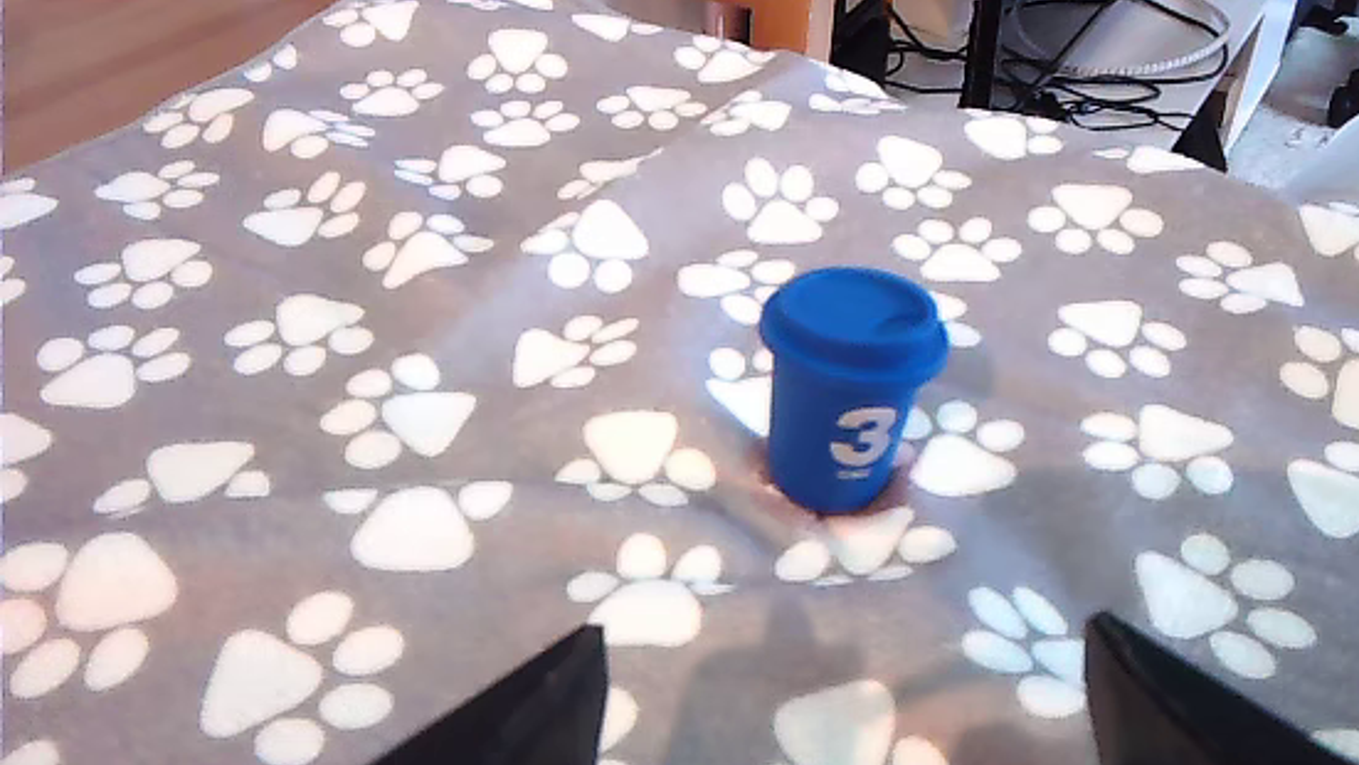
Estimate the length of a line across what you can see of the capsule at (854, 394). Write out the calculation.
Actual span ≈ 4.9 cm
Opposite edges: (854, 267), (854, 512)
Apparent span = 512 − 267 = 245 px
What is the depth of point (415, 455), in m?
0.237
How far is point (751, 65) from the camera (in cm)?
38.4
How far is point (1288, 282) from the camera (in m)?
0.290
